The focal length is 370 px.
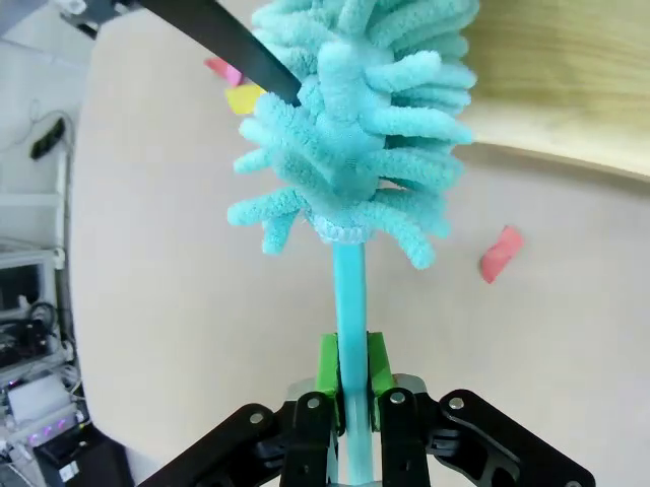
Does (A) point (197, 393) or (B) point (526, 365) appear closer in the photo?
(B) point (526, 365)

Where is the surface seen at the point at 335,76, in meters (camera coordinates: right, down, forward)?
(0.002, -0.046, 0.090)

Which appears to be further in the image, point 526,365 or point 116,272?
point 116,272

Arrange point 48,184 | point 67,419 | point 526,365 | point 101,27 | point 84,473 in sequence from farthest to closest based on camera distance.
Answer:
1. point 48,184
2. point 67,419
3. point 84,473
4. point 101,27
5. point 526,365

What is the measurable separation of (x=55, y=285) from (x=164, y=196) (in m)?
1.697

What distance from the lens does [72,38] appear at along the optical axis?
1.511m

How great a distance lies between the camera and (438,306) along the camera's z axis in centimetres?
31.0

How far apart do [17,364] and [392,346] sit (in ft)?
6.058

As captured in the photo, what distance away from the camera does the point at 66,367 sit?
1.529 metres

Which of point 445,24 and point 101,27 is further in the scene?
point 101,27

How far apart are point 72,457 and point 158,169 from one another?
164.6 cm

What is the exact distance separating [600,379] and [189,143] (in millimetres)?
480

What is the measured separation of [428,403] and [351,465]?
0.138 feet

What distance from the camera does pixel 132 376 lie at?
41.2 cm

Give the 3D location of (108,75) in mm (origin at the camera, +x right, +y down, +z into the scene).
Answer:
(-282, -223, 376)

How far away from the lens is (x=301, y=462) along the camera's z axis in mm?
81

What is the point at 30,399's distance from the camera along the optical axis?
1298mm

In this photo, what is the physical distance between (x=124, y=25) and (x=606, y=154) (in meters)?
0.521

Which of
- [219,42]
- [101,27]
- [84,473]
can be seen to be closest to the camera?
[219,42]

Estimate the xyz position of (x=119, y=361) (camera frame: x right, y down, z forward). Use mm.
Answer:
(-273, 147, 415)

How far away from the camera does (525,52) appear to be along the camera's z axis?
13.2 cm

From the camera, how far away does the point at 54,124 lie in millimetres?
1540

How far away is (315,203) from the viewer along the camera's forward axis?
105 mm
